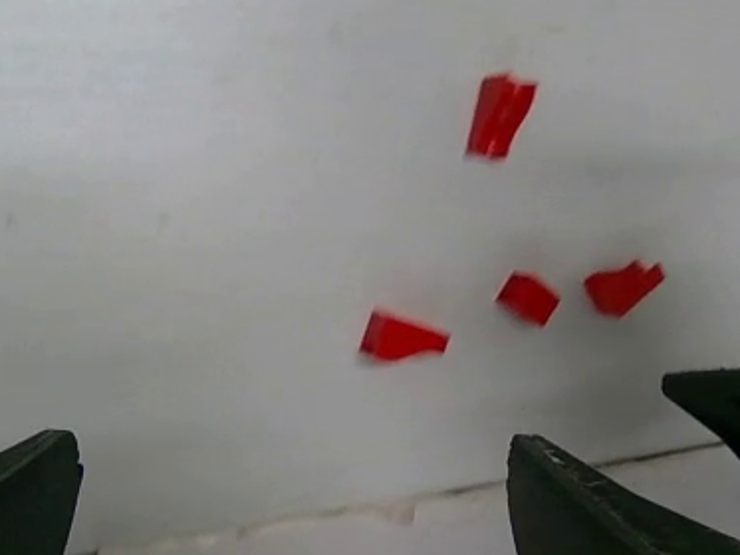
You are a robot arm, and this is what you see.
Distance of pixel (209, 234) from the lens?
0.30 meters.
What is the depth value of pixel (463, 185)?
0.35 meters.
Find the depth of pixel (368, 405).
0.34 meters.
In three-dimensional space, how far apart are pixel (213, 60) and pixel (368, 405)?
0.16 meters.
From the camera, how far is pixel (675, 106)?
0.39 meters.
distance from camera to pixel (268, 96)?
0.31 meters.
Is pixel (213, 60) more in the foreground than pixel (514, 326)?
Yes.
